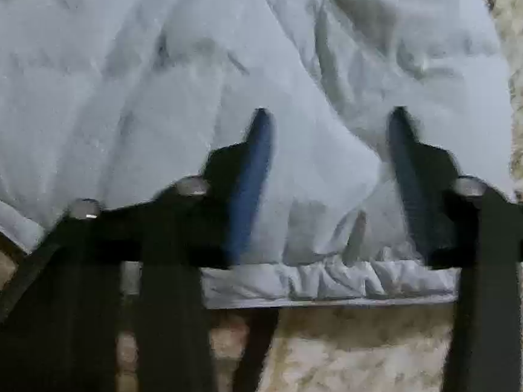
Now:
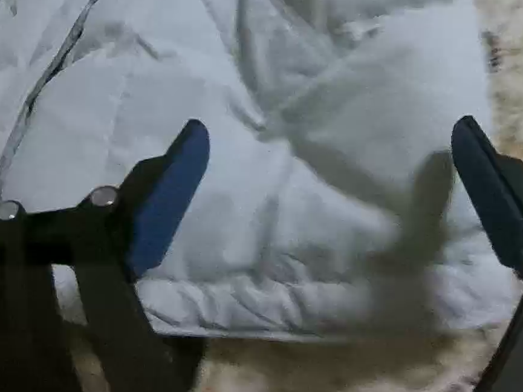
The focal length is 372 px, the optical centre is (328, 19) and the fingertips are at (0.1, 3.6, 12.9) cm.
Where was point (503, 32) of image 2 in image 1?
[518, 77]
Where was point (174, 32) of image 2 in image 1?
[260, 51]
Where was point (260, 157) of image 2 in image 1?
[347, 159]
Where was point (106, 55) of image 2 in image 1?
[198, 70]
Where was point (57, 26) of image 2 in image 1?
[136, 35]
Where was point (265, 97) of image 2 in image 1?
[347, 109]
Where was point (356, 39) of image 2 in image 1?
[421, 72]
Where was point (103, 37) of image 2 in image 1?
[192, 53]
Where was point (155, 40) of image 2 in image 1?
[244, 58]
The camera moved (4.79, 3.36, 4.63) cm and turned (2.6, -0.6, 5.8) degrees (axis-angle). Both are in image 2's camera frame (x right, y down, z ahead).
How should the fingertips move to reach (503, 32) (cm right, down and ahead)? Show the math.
Match in image 1: (518, 77)
Lens distortion: too large to triangulate
Estimated depth ~ 21.7 cm
Right of the camera ~ 11.1 cm
Down from the camera ~ 0.8 cm
Offset = (right, down, depth) - fingertips = (11.1, 0.8, 21.7) - (0.1, 3.6, 12.9) = (11.0, -2.8, 8.8) cm
Between the fingers? no
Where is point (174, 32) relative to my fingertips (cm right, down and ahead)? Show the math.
Match in image 1: (260, 51)
Lens distortion: too large to triangulate
Estimated depth ~ 18.9 cm
Right of the camera ~ -8.3 cm
Down from the camera ~ 0.7 cm
Offset = (right, down, depth) - fingertips = (-8.3, 0.7, 18.9) - (0.1, 3.6, 12.9) = (-8.4, -2.9, 6.0) cm
Between the fingers? no
